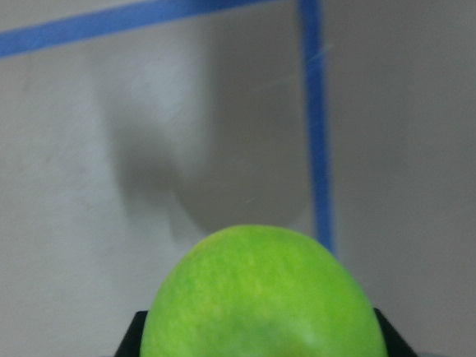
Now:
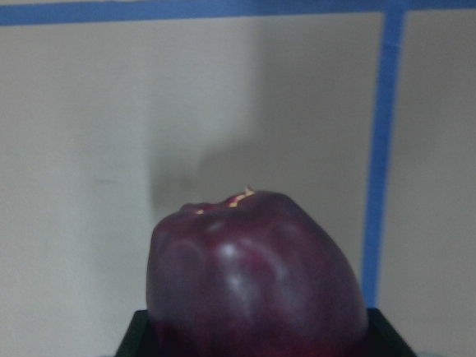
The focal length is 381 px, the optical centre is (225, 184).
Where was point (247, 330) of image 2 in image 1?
out of view
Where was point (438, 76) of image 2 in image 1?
out of view
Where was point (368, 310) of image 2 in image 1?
on the gripper
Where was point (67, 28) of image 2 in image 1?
out of view
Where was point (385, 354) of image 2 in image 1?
on the gripper
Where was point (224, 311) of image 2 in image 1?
out of view
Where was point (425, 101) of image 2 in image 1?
out of view
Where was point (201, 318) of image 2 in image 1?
out of view
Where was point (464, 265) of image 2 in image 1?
out of view
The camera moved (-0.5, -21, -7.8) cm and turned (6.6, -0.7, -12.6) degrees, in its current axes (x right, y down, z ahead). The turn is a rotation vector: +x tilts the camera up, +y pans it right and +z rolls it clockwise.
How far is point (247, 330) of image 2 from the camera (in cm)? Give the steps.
Same point in image 1: out of view, so can't triangulate
Depth ~ 14.2 cm
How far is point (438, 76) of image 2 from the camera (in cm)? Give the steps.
Same point in image 1: out of view, so can't triangulate
Depth ~ 19.0 cm
